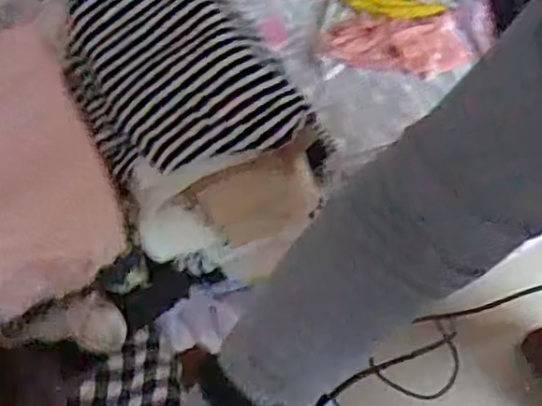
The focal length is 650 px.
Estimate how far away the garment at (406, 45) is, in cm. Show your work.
Edges: (319, 48), (470, 44)
Physical size ≈ 23.7 cm
Apparent size = √((470 - 319)² + (48 - 44)²) = 151 px
Distance from the camera = focal length × physical size / apparent size = 650 × 23.7 / 151 = 102.0 cm
